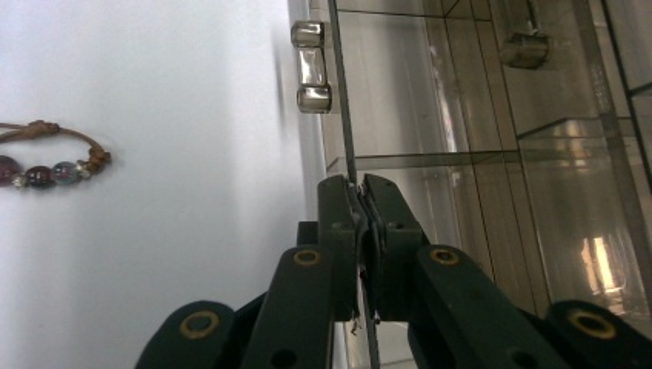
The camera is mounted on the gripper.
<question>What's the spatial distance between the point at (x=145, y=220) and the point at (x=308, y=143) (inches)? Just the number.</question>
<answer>2.6</answer>
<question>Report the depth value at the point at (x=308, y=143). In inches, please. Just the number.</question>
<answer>5.4</answer>
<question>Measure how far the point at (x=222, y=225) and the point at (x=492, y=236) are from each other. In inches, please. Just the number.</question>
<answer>4.5</answer>
